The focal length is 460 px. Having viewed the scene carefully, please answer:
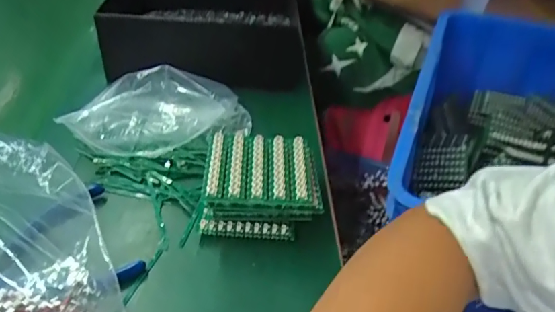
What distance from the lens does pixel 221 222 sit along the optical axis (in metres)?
0.386

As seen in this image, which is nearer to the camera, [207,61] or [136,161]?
[136,161]

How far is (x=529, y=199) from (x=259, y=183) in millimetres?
193

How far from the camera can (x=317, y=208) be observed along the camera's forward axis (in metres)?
0.380

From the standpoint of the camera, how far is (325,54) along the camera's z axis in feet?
3.601

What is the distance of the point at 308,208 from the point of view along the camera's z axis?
1.231 feet

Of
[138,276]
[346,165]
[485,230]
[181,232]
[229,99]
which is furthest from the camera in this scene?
[346,165]

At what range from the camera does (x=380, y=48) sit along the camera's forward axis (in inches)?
43.31

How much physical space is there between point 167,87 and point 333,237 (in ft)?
0.740

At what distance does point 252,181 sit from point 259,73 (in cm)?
33.2

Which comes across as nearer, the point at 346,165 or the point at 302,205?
the point at 302,205

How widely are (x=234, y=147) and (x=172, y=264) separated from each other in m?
0.112

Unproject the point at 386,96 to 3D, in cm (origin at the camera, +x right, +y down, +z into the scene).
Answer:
(29.5, -16.2, 125.6)

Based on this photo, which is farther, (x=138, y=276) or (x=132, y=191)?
(x=132, y=191)

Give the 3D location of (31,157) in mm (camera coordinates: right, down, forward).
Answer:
(-185, 1, 348)

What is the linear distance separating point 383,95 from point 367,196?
422 millimetres

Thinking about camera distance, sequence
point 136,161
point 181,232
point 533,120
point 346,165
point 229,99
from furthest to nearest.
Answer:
point 346,165 > point 533,120 > point 229,99 > point 136,161 > point 181,232

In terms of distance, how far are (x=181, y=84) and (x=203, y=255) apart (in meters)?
0.185

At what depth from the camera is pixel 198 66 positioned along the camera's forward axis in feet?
2.232

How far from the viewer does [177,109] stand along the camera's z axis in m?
0.489

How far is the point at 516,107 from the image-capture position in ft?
2.974

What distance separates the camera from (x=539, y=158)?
2.452ft

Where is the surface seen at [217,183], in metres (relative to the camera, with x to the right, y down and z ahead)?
(-0.048, 0.022, 0.372)
